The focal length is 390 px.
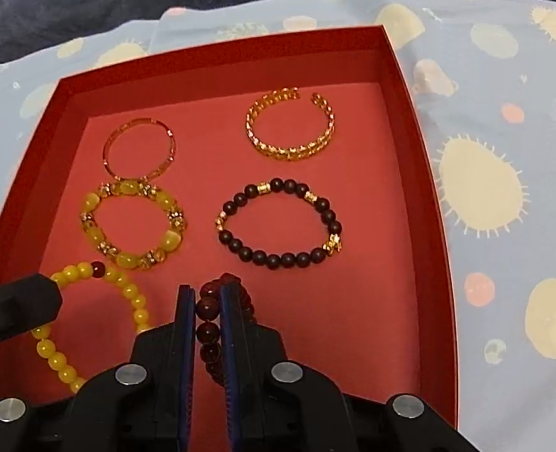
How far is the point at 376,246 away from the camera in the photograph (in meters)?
0.208

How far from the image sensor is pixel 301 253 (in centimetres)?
20.6

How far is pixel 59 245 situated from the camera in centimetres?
23.6

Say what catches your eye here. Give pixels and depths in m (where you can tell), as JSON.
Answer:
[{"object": "red tray", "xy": [433, 220], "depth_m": 0.164}, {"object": "dark red bead bracelet", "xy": [209, 333]}, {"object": "yellow bead bracelet", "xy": [105, 321]}]

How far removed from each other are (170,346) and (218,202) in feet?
0.498

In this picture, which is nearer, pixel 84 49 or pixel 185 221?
pixel 185 221

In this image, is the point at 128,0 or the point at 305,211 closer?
the point at 305,211

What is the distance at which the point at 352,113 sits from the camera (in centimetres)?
25.1

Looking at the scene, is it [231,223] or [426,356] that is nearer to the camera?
[426,356]

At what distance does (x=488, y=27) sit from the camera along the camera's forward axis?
281 millimetres

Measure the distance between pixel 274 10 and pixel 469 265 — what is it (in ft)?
0.896

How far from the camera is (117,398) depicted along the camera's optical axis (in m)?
0.069

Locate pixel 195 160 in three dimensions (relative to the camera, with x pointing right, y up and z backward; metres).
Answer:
(-0.054, 0.044, -0.253)

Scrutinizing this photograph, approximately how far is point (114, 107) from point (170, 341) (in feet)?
0.812

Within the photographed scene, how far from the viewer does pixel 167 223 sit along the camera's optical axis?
23.3 cm

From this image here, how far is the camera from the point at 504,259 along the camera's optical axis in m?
0.193

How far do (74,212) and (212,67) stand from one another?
14.1cm

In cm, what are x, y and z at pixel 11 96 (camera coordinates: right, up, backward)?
(-28.8, 14.1, -33.8)
